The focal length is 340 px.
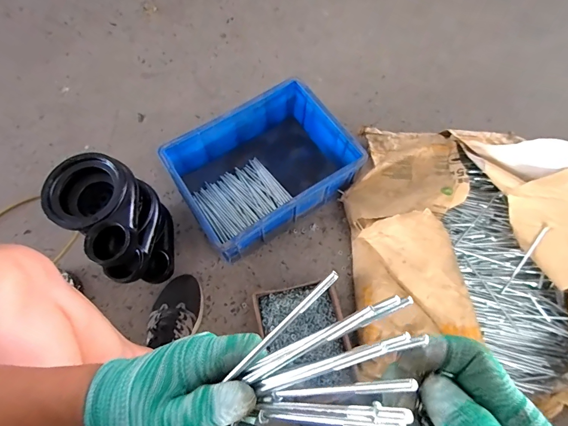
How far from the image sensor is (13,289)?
0.322 m

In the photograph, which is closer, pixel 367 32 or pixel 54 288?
pixel 54 288

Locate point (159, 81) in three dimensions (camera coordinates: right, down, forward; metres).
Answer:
(-0.372, -0.393, 1.001)

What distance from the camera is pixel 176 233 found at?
0.842 metres

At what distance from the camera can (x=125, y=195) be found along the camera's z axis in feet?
1.954

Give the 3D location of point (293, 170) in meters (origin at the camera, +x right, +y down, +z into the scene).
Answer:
(0.026, -0.119, 0.937)

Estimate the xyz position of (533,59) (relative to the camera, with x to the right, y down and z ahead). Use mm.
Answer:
(778, -481, 1057)

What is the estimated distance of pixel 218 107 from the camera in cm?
98.6

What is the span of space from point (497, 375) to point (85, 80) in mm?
1176

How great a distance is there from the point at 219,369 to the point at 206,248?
0.615m

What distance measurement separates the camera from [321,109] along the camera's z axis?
81.6 cm

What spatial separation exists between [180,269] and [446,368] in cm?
71.6

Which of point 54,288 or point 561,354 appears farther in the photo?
point 561,354

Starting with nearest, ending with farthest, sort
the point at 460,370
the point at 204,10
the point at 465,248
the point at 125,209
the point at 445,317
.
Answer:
the point at 460,370 < the point at 125,209 < the point at 445,317 < the point at 465,248 < the point at 204,10

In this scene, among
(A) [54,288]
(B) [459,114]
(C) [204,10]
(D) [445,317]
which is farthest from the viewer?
(C) [204,10]

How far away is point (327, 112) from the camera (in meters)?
0.814

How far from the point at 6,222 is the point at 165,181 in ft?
1.276

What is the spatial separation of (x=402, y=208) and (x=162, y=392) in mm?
663

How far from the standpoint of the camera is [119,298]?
2.564 ft

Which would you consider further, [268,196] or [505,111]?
[505,111]

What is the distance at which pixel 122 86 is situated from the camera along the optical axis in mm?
1000

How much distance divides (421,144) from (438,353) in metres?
0.756

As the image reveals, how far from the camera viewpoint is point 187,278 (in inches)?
29.63
